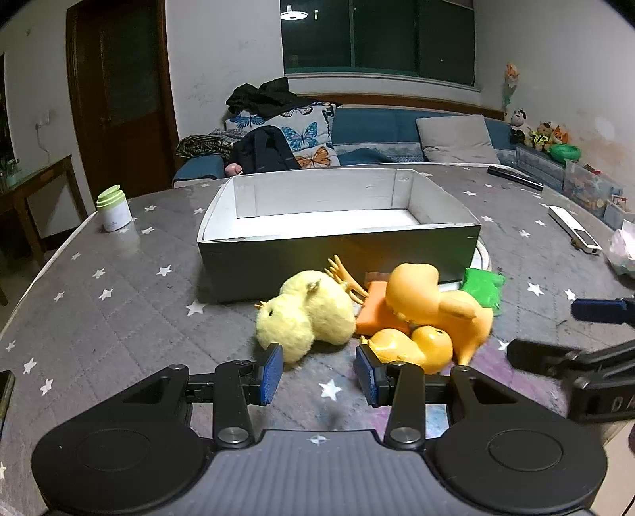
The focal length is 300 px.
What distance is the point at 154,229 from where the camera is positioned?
1.457 feet

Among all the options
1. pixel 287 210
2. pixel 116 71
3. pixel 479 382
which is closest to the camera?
pixel 479 382

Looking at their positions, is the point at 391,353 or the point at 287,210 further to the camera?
the point at 287,210

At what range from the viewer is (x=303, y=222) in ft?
1.352

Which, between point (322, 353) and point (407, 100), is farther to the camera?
point (407, 100)

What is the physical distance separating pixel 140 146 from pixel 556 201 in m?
2.505

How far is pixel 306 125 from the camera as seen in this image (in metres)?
1.536

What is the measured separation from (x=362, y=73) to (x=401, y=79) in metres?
0.370

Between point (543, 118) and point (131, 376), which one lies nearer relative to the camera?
point (131, 376)

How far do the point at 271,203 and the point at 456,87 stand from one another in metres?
2.922

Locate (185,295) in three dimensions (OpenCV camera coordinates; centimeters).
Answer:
(-14.7, 1.7, 30.1)

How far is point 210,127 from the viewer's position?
1.751m

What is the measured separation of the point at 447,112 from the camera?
192.5 centimetres

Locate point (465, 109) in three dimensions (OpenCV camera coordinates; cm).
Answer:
(134.6, -156.8, 214.5)

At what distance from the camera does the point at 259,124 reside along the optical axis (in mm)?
1500

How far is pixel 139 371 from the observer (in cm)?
21.8

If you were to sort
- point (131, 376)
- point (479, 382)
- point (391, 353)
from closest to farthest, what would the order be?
1. point (479, 382)
2. point (391, 353)
3. point (131, 376)

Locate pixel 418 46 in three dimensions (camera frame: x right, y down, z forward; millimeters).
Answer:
(964, -2273, 2089)

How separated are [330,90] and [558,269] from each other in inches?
95.12

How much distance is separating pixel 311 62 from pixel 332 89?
383 millimetres

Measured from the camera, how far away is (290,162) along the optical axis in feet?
4.599

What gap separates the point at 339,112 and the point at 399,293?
187.1 cm

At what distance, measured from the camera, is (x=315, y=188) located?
41.7 cm
